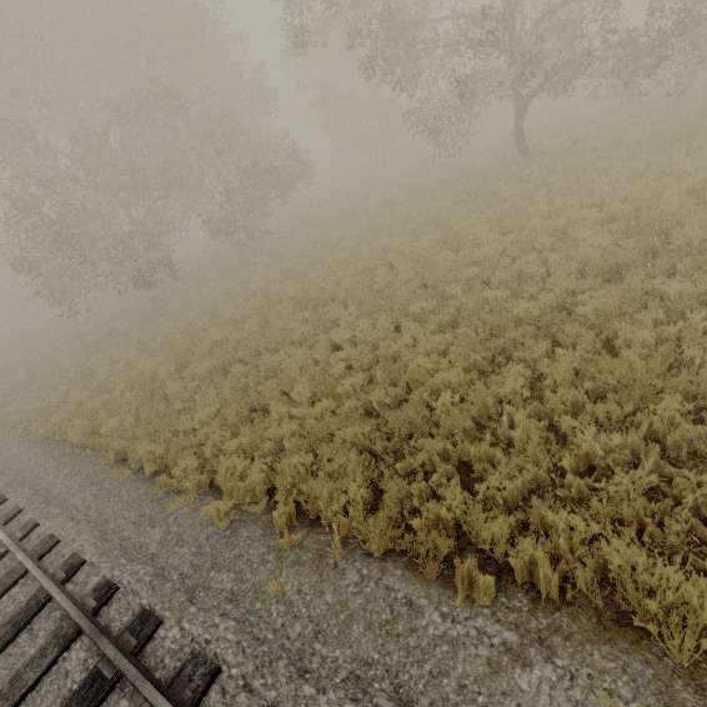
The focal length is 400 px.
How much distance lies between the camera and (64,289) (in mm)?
22477

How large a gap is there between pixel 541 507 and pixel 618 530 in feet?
2.39

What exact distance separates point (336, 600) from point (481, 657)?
5.19ft

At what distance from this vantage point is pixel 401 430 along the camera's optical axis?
6108 millimetres

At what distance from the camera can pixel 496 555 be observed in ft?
14.8

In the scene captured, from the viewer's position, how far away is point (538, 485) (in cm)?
516

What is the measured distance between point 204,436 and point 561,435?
661 centimetres

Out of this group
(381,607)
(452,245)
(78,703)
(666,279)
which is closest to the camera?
(381,607)

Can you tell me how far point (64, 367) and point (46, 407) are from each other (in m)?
4.81

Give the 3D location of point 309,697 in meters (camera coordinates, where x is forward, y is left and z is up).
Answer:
(3.71, 0.40, -3.08)

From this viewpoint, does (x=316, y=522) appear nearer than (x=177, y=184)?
Yes

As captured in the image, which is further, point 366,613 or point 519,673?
point 366,613

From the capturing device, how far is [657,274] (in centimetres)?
751

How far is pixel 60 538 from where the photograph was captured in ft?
23.9

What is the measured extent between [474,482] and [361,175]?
99.2 ft

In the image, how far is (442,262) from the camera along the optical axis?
35.1 ft

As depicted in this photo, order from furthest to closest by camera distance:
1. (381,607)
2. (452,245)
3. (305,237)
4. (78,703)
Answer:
(305,237) → (452,245) → (78,703) → (381,607)

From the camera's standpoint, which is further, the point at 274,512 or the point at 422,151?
the point at 422,151

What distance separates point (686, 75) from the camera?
1250 centimetres

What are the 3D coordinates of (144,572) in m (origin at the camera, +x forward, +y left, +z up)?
(5.81, 2.99, -3.12)

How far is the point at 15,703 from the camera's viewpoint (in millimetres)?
4815

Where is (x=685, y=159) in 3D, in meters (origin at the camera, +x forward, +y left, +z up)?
(10.58, -8.87, 5.22)

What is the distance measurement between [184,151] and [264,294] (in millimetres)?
10621
